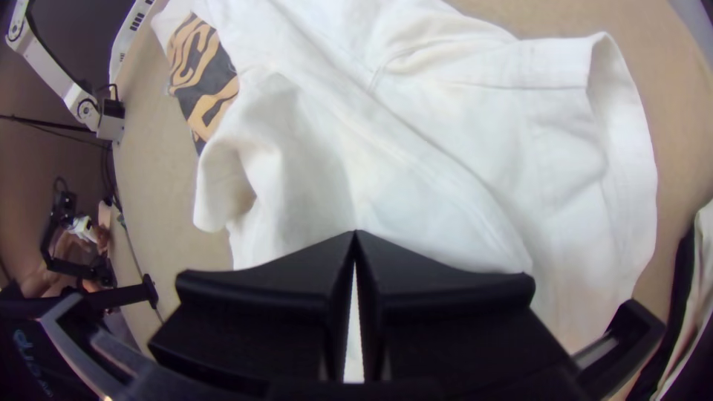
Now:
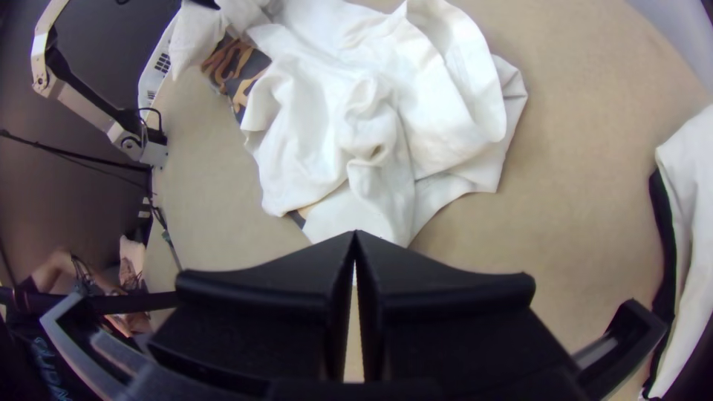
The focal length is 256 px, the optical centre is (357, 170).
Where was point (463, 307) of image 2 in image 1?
on the gripper
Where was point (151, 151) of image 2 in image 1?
[108, 124]
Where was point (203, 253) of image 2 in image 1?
[151, 247]
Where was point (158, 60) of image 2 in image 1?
[134, 20]
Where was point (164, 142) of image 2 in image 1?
[121, 114]
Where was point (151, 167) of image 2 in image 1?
[110, 141]
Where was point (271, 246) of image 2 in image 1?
[209, 258]
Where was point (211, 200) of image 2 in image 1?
[155, 189]
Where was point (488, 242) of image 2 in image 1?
hidden
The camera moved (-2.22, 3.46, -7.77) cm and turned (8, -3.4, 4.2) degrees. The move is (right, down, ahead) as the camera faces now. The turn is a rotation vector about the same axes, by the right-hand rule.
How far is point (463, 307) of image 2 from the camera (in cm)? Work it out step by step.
In image 1: it moves with the camera, so can't triangulate
Depth ≈ 3.6 cm
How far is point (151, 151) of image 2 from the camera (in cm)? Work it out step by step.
In image 1: (108, 124)
Lens distortion: too large to triangulate
Depth ≈ 42.3 cm
